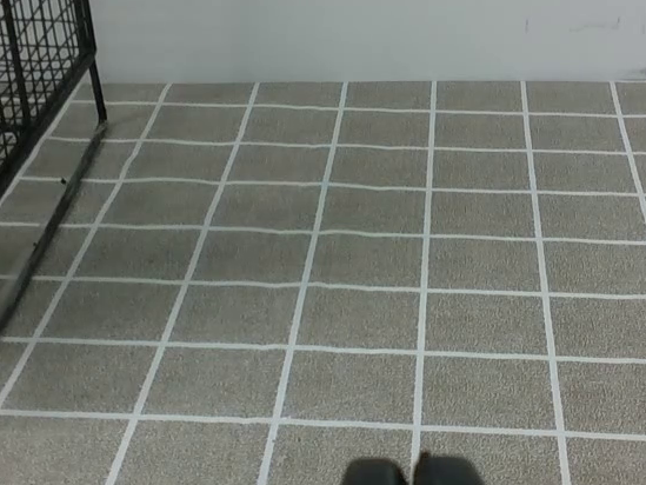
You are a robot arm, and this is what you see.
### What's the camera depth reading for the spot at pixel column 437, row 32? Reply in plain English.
Measured from the camera, the spot at pixel column 437, row 32 is 0.575 m away.

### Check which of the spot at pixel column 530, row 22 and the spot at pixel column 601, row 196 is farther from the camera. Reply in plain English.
Looking at the spot at pixel column 530, row 22 and the spot at pixel column 601, row 196, the one further back is the spot at pixel column 530, row 22.

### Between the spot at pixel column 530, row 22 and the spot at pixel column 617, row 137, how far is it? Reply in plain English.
The straight-line distance between the spot at pixel column 617, row 137 and the spot at pixel column 530, row 22 is 0.082 m.

